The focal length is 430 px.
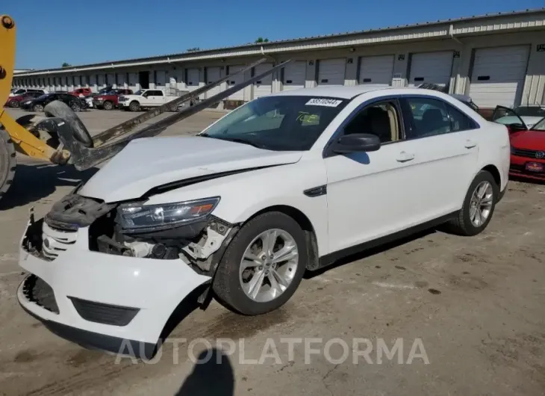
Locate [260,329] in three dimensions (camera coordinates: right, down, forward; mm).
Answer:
(-88, 937, 3066)

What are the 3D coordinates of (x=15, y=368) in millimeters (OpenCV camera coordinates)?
(-1559, 1034, 2598)

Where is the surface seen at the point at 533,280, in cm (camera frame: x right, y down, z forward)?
(243, 77, 399)

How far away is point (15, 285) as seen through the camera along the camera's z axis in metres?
3.69

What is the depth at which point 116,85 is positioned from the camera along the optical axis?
54.2 m

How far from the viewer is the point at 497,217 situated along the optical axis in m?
6.12

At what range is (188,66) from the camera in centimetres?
4044

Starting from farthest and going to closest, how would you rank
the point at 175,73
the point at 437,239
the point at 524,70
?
the point at 175,73 → the point at 524,70 → the point at 437,239

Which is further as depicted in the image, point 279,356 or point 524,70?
point 524,70

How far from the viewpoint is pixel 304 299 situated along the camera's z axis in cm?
351

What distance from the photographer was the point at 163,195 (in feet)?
9.08

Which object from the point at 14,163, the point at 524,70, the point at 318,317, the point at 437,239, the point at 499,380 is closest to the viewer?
the point at 499,380

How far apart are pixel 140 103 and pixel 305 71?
43.8ft

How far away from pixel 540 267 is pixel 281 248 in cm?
287

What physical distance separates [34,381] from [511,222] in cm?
583

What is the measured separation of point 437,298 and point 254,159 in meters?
1.94

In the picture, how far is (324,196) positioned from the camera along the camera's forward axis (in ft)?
11.0

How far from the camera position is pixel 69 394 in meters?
2.38

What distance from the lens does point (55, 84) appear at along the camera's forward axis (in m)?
76.9

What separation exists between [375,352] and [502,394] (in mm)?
749

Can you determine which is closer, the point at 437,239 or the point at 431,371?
the point at 431,371

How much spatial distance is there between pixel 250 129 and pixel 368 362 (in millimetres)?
2364

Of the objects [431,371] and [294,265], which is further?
[294,265]
